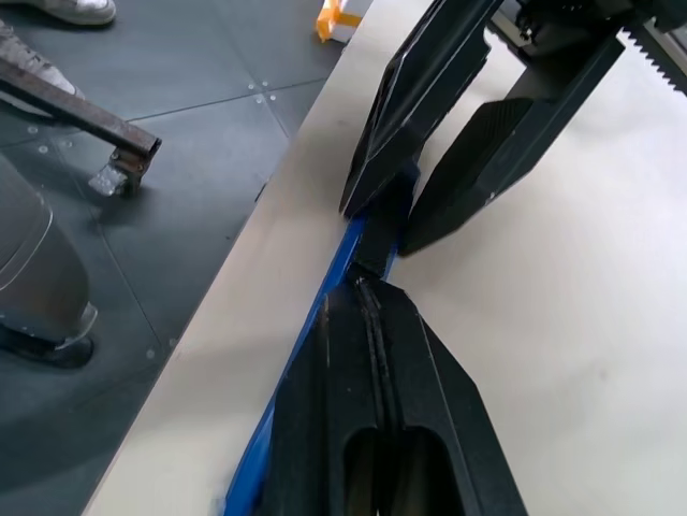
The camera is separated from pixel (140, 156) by 73 centimetres.
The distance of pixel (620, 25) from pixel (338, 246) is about 8 centimetres.
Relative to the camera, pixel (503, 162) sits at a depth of 10 centimetres.
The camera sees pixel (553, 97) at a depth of 10 centimetres.
